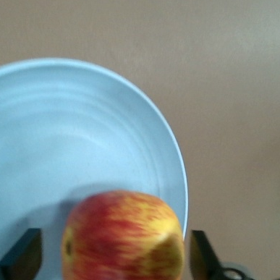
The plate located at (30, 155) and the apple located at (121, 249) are 3 in apart.
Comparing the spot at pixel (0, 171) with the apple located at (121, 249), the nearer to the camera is the apple located at (121, 249).
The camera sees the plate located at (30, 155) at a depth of 7 in.
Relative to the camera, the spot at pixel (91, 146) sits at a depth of 8 in.
